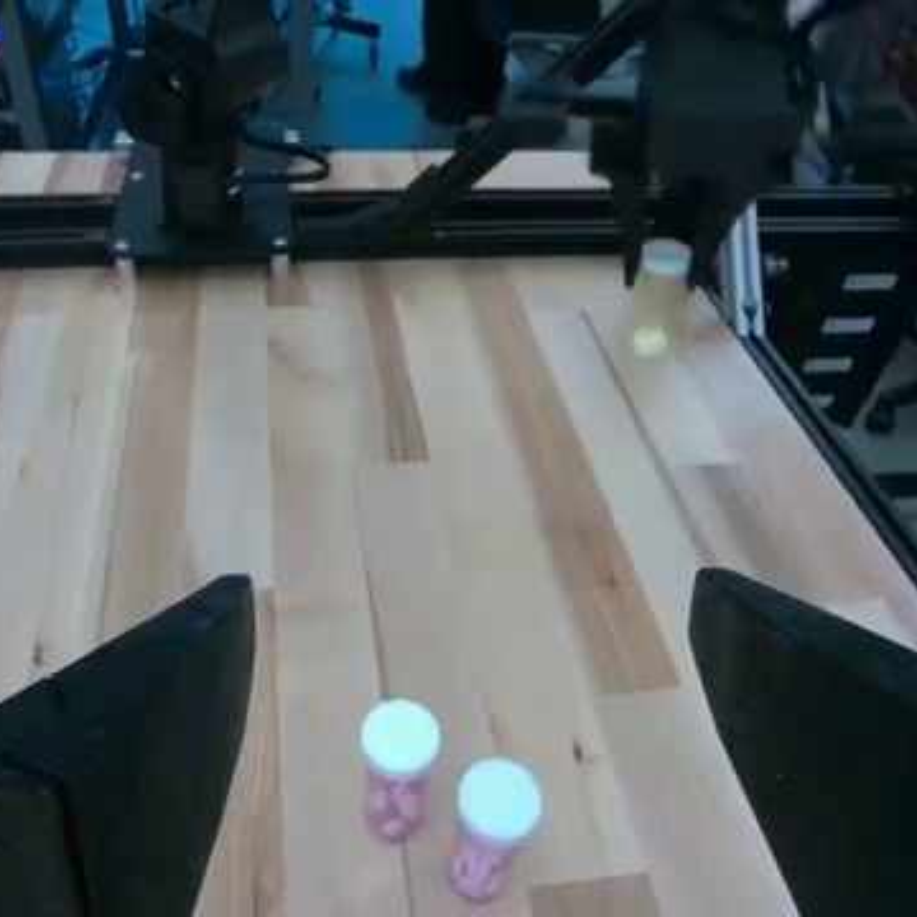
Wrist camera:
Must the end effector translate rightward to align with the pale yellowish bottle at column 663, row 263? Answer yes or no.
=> yes
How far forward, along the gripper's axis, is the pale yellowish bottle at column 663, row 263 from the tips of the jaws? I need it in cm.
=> approx. 33.3 centimeters
